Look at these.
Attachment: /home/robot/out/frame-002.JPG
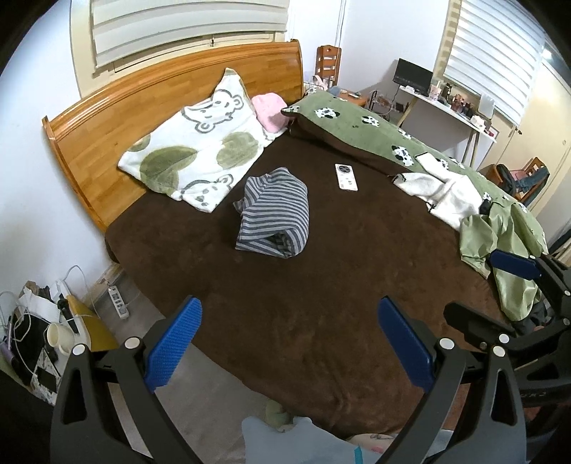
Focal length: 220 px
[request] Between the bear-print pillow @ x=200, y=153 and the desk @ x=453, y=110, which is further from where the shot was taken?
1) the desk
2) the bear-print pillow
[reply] 1
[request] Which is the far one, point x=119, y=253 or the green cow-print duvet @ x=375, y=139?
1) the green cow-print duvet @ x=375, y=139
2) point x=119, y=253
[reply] 1
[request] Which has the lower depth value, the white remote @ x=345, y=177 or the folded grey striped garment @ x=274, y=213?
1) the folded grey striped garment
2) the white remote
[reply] 1
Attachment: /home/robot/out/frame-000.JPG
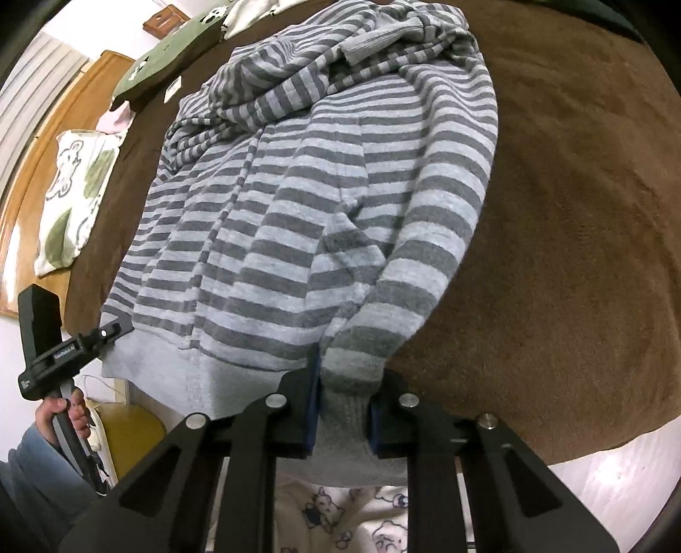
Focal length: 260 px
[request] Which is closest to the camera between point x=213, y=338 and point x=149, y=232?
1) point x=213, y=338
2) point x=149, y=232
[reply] 1
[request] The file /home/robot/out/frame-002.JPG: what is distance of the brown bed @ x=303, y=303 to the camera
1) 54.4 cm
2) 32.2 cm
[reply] 1
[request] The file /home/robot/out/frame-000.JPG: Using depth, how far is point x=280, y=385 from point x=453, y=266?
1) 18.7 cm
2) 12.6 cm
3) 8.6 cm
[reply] 3
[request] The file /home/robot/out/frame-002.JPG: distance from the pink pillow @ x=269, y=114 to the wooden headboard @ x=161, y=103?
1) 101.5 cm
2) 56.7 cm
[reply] 2
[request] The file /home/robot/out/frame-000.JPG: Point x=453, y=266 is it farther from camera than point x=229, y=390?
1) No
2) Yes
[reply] 1
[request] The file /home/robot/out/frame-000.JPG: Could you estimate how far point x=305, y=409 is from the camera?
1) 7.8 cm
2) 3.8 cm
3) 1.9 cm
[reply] 1
